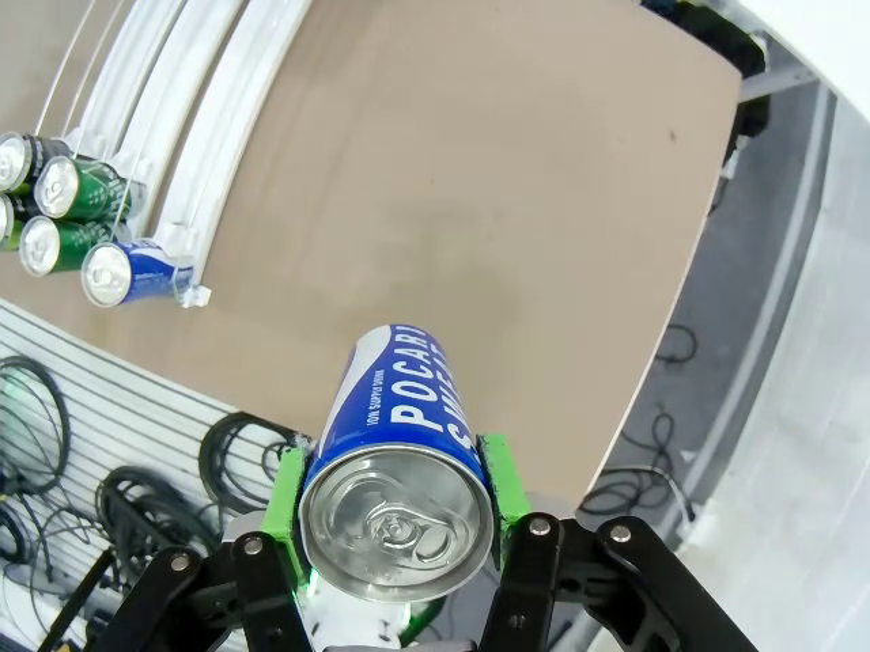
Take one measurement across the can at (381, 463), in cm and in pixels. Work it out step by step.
Physical size ≈ 4.2 cm
Opposite edges: (310, 463), (483, 463)
Size in the image = 483 − 310 = 173 px
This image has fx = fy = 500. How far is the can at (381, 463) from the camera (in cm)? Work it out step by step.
Distance from the camera = focal length × physical size / size in the image = 500 × 4.2 / 173 = 12.1 cm
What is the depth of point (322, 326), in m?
0.49
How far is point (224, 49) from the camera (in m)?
0.43
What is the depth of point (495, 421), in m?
0.53
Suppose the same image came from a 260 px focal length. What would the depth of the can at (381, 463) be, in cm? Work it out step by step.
Distance from the camera = focal length × physical size / size in the image = 260 × 4.2 / 173 = 6.3 cm
